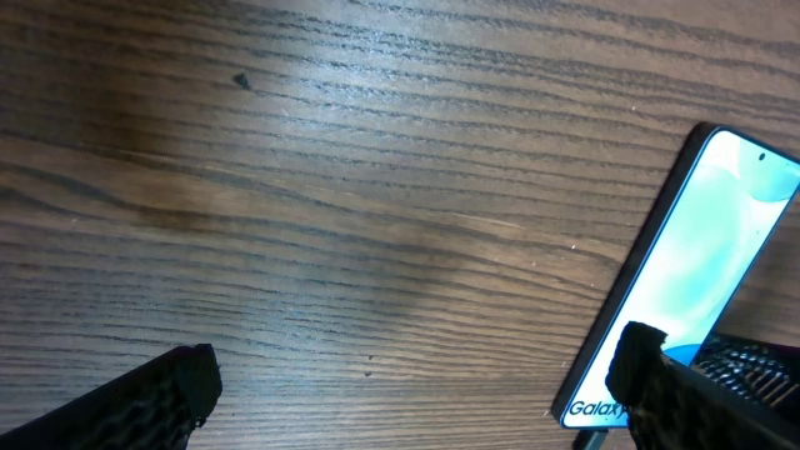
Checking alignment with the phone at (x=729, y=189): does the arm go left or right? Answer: right
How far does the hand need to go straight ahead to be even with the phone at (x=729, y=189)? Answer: about 0.095 metres
